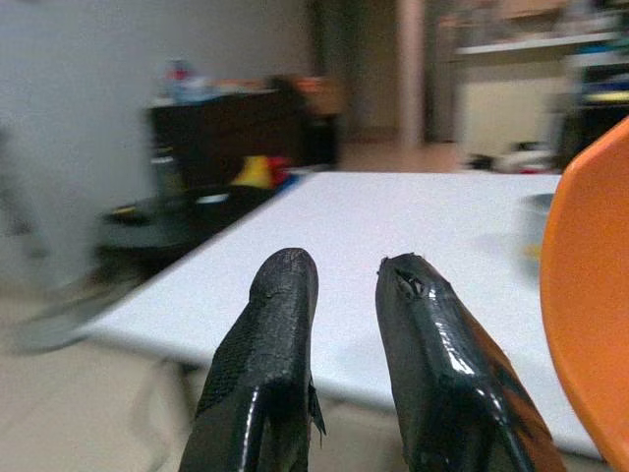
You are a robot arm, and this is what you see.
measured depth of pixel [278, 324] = 6.7 centimetres
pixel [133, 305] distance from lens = 53.8 centimetres
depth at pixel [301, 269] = 7.6 centimetres
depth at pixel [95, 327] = 49.8 centimetres
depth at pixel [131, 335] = 47.3 centimetres
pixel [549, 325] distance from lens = 17.1 centimetres
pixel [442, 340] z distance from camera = 6.5 centimetres
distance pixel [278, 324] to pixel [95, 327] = 52.0 centimetres
